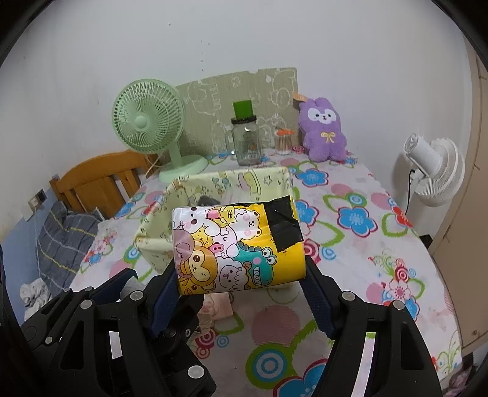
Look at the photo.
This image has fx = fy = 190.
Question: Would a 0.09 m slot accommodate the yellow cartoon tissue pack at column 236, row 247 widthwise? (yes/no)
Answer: yes

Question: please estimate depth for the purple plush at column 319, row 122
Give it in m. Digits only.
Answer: 0.468

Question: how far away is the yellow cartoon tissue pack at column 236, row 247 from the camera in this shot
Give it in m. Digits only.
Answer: 0.099

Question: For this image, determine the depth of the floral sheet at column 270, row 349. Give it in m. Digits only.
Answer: 0.167

